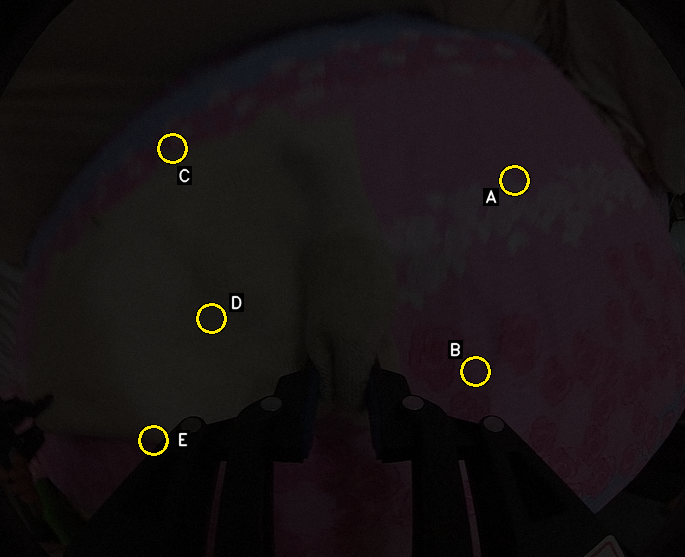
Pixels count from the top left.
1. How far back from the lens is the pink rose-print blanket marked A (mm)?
170 mm.
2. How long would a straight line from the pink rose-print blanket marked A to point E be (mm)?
367 mm.
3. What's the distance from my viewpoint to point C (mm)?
262 mm.
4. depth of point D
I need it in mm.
174 mm.
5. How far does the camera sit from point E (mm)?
150 mm.
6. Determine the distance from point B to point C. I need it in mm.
409 mm.
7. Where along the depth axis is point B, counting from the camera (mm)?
142 mm.
